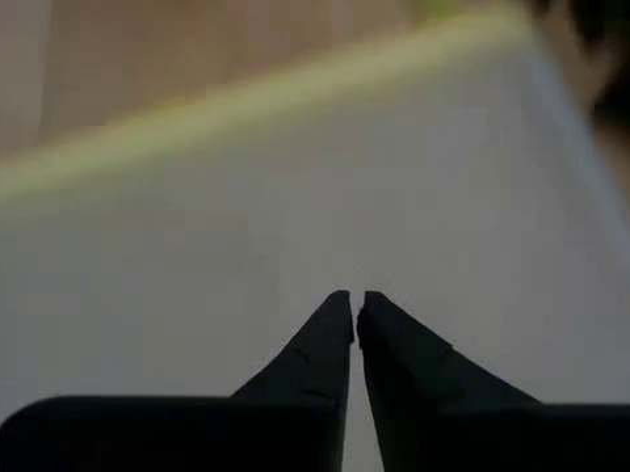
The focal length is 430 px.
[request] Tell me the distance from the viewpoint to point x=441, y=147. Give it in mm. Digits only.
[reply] 189
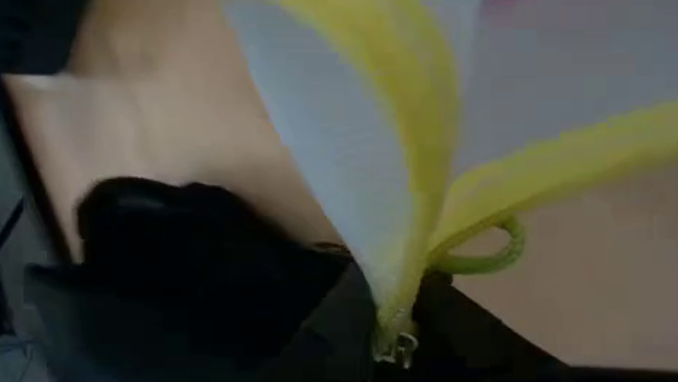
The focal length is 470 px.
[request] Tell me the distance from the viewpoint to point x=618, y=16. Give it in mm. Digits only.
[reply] 196
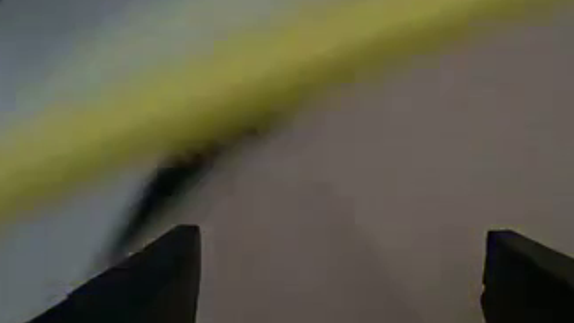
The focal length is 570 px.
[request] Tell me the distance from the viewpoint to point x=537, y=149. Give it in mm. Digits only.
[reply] 133
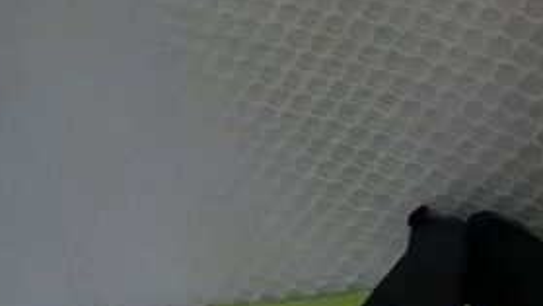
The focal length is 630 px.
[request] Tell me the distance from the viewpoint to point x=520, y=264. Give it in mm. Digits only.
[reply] 77
